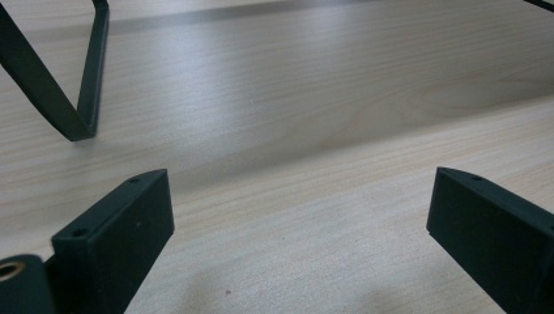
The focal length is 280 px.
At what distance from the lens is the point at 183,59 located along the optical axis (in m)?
0.207

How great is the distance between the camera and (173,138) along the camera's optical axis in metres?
0.153

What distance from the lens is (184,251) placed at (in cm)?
11.1

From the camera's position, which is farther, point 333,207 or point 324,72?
point 324,72

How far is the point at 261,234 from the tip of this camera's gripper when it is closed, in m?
0.029

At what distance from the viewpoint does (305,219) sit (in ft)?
0.400

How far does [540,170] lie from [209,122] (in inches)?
6.90

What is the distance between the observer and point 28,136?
0.492 ft

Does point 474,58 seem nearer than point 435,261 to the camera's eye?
No

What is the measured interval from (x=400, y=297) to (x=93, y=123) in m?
0.169

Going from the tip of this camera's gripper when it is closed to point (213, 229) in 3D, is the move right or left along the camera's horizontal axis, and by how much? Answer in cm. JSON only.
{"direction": "left", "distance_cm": 3.6}

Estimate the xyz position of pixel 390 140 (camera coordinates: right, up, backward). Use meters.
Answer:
(0.062, 0.009, -0.155)

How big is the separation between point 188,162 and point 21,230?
2.81 inches

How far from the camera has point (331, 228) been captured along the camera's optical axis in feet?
0.391

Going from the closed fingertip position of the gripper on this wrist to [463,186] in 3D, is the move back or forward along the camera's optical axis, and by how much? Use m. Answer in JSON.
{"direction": "back", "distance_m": 0.032}

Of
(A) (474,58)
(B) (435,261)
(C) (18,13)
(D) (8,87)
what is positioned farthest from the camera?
(C) (18,13)

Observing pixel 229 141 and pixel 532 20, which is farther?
pixel 532 20

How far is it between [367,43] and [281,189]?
16.1cm

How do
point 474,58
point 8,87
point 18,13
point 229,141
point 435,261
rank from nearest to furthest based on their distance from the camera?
point 435,261
point 229,141
point 8,87
point 474,58
point 18,13

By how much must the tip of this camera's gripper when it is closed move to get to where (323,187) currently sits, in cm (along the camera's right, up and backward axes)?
(1.2, -0.7, -2.0)

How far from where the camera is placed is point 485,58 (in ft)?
0.715

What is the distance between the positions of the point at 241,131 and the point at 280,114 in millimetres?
27

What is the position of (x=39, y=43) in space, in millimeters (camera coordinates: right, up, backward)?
(-183, 87, -217)

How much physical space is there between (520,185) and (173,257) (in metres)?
0.163

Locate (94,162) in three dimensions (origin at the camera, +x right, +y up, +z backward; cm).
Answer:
(-9.1, -0.3, -14.0)

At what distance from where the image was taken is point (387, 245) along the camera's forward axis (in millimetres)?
115

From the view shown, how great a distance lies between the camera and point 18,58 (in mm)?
114
